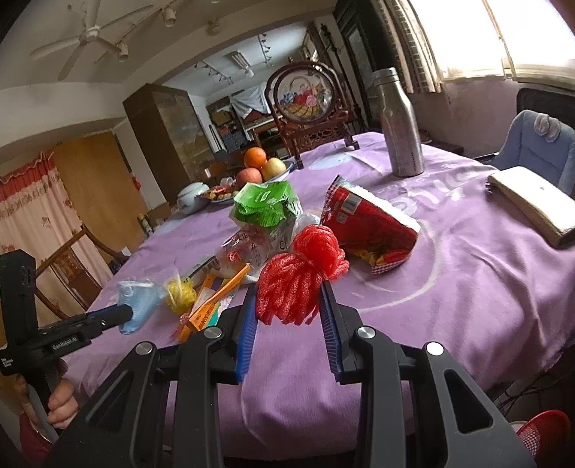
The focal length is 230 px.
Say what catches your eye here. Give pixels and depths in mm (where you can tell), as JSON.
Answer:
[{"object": "red chip bag", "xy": [368, 223], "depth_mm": 225}, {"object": "steel bottle", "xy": [400, 126], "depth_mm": 350}, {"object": "red mesh ball", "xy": [297, 279]}, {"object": "tan case", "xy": [537, 204]}, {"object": "green-topped wrapper", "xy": [267, 208], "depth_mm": 258}]

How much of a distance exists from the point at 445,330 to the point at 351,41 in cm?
230.0

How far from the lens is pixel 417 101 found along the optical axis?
52.09 inches

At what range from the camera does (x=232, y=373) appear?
0.066 m

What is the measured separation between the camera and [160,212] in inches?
86.75

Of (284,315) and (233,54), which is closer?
(284,315)

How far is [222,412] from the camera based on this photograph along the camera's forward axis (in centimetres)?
14.1

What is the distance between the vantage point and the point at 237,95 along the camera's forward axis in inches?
149.22

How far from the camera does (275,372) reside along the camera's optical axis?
16.6 centimetres

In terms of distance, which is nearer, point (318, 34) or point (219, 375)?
point (219, 375)

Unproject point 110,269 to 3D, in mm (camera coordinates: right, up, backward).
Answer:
(-1598, -325, -1608)

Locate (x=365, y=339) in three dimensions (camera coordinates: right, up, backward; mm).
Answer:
(27, -37, -72)

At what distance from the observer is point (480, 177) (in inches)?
10.76

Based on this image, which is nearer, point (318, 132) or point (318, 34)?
point (318, 132)

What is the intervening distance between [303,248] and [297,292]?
0.026 meters

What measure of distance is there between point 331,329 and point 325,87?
0.785 m

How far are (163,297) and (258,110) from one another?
4417 mm

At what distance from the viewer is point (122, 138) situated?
76.03 inches
